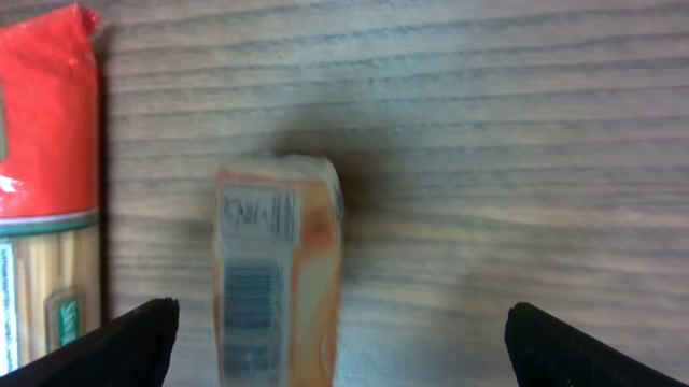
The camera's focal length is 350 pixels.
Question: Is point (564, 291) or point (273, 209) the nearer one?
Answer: point (273, 209)

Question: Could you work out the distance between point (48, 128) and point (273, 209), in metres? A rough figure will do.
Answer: 0.08 metres

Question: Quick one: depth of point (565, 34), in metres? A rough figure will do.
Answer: 0.12 metres

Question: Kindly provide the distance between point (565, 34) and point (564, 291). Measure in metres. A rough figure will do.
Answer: 0.09 metres

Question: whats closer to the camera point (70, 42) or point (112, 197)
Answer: point (70, 42)

